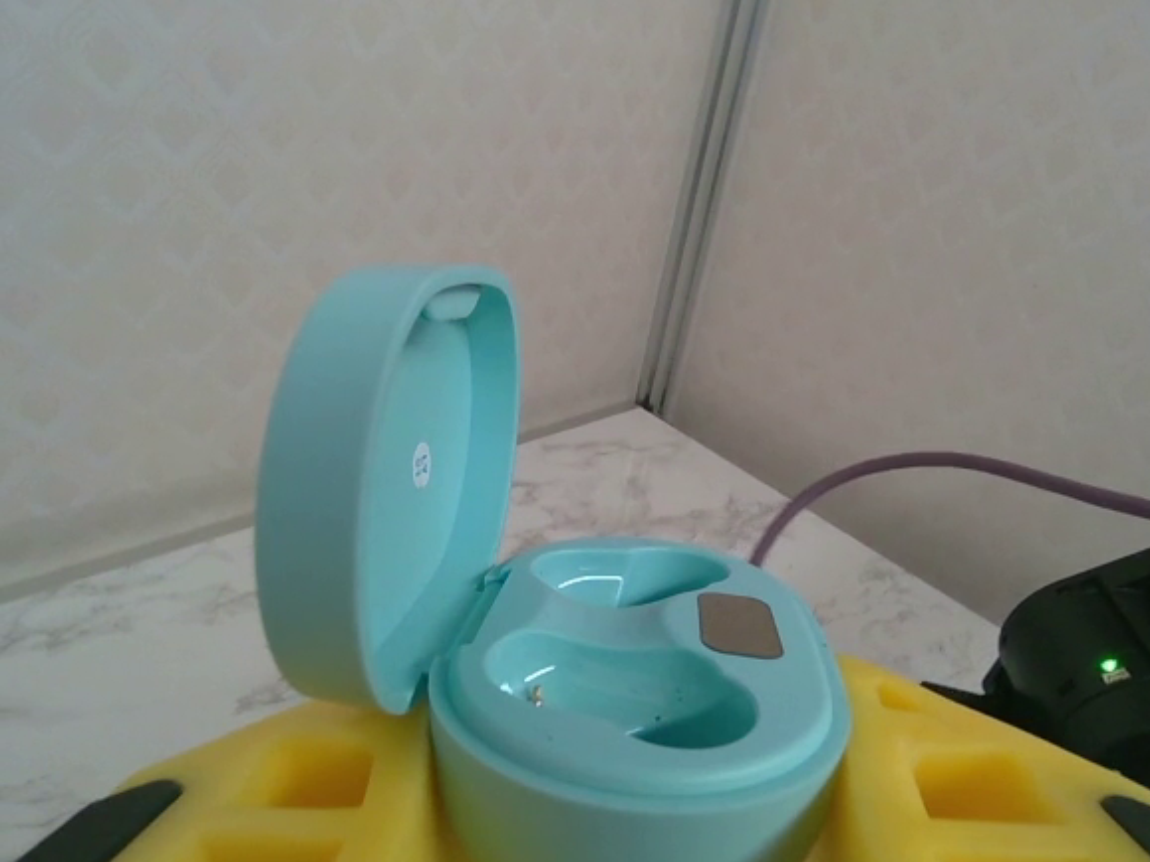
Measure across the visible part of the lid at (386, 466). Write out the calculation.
True span ≈ 4.0 cm
Endpoints: (350, 701), (417, 269)
Apparent span = √((417 − 350)² + (701 − 269)²) = 437 px
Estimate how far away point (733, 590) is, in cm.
9.7
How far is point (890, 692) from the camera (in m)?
0.083
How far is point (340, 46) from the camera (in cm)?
52.4
